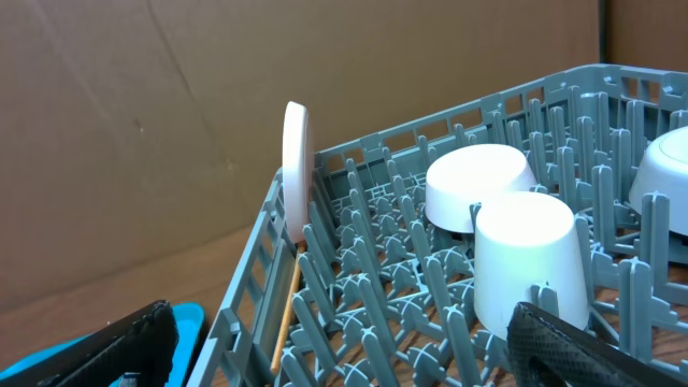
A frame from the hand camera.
The Euclidean distance from the gripper fingertips to the small white cup at (527, 237) is 156 millimeters.
